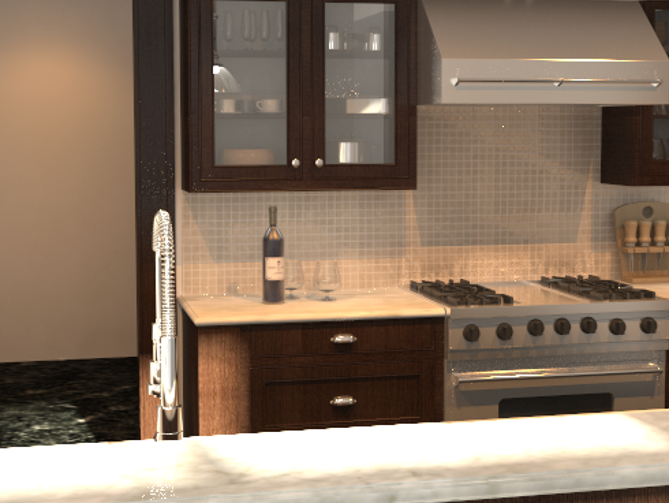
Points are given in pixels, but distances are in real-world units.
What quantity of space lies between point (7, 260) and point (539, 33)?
186 inches

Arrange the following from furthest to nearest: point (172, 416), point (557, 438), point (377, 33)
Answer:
point (377, 33) → point (172, 416) → point (557, 438)

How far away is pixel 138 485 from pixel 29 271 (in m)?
6.80

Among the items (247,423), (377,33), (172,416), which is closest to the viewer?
(172,416)

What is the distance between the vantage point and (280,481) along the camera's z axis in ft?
5.51

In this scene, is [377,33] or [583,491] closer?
[583,491]

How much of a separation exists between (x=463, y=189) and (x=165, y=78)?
1.34 metres

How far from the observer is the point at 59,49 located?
26.6 feet

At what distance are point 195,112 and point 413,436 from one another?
9.30ft

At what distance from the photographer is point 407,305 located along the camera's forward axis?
15.1ft

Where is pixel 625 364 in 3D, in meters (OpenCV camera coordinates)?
(1.13, 0.44, 4.72)

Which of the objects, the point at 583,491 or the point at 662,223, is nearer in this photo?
the point at 583,491

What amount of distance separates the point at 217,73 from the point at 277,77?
0.23 metres

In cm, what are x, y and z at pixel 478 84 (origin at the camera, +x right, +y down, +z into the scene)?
(54, -63, 449)

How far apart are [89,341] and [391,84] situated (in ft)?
14.1

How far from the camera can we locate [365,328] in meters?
4.48

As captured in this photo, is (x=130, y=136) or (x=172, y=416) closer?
(x=172, y=416)

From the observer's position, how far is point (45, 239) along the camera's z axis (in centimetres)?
822

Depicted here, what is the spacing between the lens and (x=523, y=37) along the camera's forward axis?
4613mm

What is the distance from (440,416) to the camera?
180 inches

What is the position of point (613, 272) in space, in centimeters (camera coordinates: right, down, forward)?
(123, 9, 535)

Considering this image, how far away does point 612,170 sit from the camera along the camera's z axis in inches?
204

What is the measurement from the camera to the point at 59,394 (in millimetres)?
7243
